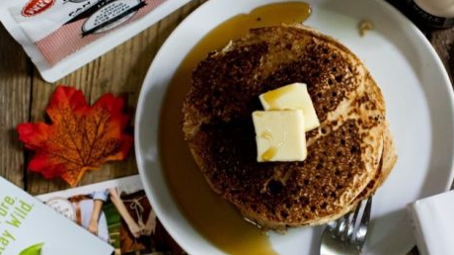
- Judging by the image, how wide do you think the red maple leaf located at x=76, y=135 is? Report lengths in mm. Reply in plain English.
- The real width of the red maple leaf located at x=76, y=135 is roughly 82 mm.
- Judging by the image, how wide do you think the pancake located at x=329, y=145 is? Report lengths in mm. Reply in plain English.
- The real width of the pancake located at x=329, y=145 is roughly 149 mm.
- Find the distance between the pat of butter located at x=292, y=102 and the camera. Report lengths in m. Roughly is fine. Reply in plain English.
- The camera sees the pat of butter located at x=292, y=102 at a depth of 0.63 m.
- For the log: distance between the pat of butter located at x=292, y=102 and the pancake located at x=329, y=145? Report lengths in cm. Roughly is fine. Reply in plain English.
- The pat of butter located at x=292, y=102 and the pancake located at x=329, y=145 sit about 4 cm from each other.
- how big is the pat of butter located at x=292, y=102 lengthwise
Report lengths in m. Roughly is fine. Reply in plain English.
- Along its longest axis, the pat of butter located at x=292, y=102 measures 0.04 m.
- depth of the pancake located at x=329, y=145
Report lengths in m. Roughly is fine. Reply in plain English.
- The pancake located at x=329, y=145 sits 0.64 m from the camera.
